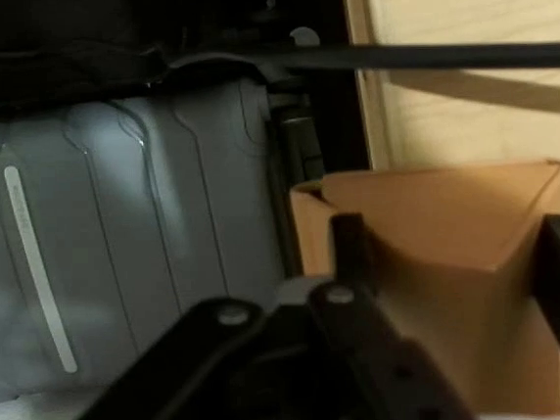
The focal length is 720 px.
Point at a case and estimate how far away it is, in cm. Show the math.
Location: (37, 230)
Endpoints: (37, 114), (65, 388)
Apparent span = sqrt((65 - 37)^2 + (388 - 114)^2) = 275 px
True span: about 32.5 cm
Depth = focal length * true span / apparent span = 720 * 32.5 / 275 = 85.1 cm
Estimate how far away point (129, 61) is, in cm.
70.1
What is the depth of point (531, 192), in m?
0.175
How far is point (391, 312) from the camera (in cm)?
16.1
